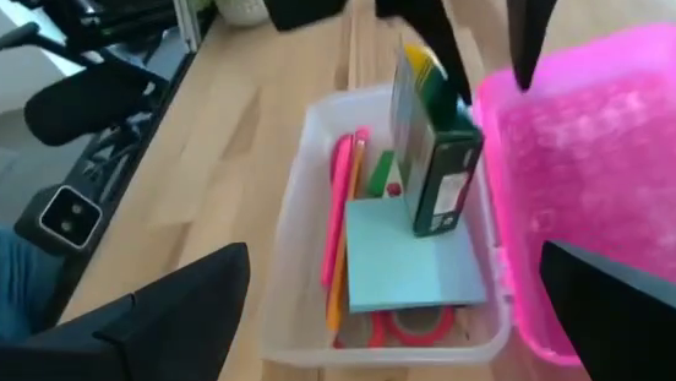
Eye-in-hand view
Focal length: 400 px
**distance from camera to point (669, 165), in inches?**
Around 9.2 in.

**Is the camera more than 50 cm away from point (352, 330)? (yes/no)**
no

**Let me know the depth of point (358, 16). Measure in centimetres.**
Point (358, 16) sits about 49.0 cm away.

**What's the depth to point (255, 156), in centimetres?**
37.4 cm, roughly.

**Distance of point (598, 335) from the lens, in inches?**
Its depth is about 3.2 in.

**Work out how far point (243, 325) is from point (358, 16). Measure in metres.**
Roughly 0.388 m in a straight line.

